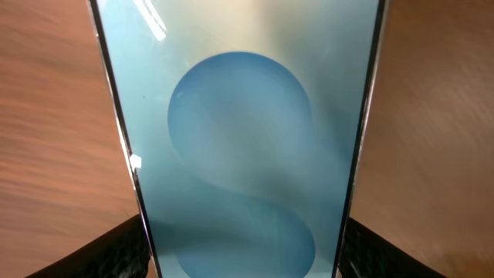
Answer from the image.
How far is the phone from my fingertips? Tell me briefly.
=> The distance from the fingertips to the phone is 5.8 cm.
